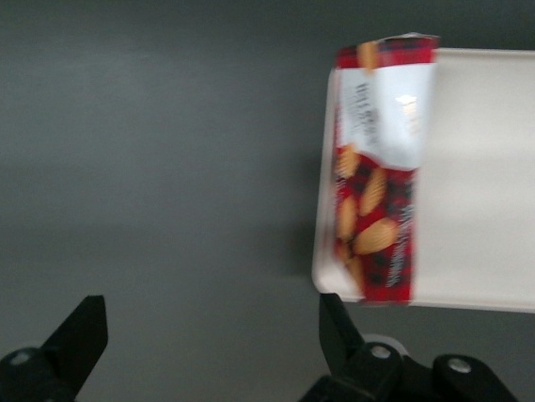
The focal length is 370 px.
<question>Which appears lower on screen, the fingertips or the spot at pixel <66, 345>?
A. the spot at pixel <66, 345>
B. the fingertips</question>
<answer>A</answer>
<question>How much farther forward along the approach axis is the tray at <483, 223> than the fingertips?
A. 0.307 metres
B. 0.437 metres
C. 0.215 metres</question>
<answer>C</answer>
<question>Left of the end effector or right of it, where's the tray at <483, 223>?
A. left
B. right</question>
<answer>B</answer>
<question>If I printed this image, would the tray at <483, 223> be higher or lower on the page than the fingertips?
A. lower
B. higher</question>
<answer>B</answer>
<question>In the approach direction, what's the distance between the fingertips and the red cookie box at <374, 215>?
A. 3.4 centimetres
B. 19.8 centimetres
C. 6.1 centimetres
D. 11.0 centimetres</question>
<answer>D</answer>
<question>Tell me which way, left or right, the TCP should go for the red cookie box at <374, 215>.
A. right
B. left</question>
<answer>A</answer>
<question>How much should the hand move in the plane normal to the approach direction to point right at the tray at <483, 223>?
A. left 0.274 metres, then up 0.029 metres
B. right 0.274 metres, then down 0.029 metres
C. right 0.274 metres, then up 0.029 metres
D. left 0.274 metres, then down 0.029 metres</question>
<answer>B</answer>
